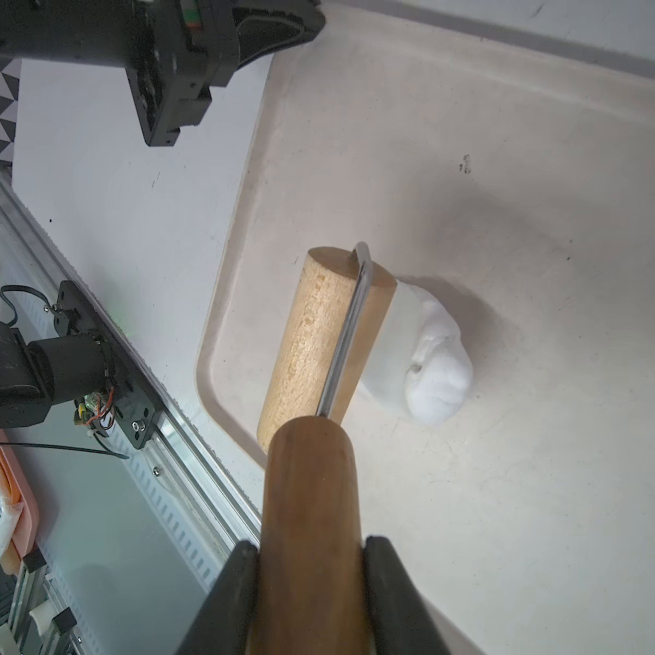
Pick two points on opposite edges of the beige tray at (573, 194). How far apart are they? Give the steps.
Real span: about 27.8 cm
Edges: (461, 627), (597, 68)
Span in the image = sqrt((597 - 461)^2 + (627 - 68)^2) = 575 px
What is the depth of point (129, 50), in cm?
16.1
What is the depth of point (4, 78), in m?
0.451
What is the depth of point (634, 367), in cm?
16.0
